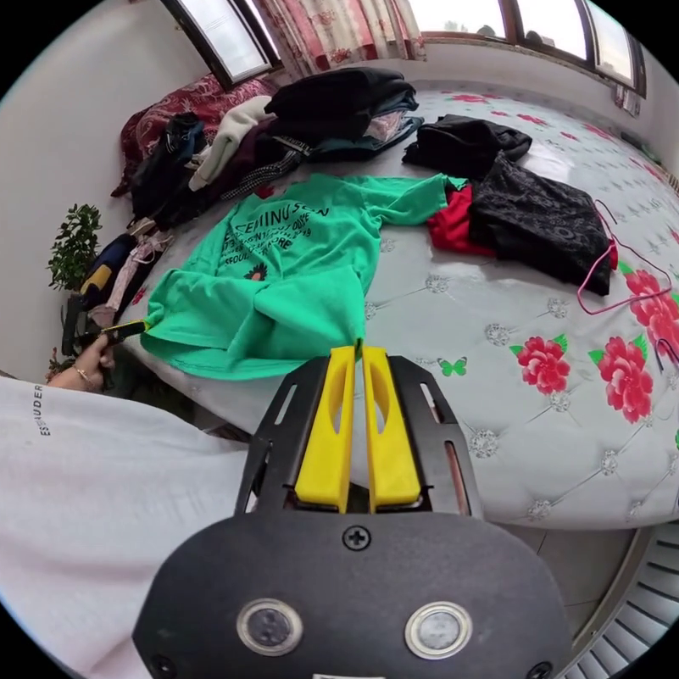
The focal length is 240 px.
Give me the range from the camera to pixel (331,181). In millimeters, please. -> Pixel (331,181) sits about 483 millimeters away.
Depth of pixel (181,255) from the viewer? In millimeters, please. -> It's about 647 millimeters away.
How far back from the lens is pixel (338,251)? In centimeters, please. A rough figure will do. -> 39 centimeters or so.
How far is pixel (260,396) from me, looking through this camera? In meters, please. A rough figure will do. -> It's roughly 0.33 meters from the lens.
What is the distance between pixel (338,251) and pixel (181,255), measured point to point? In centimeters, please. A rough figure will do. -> It's about 58 centimeters.
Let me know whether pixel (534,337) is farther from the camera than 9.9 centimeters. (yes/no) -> yes
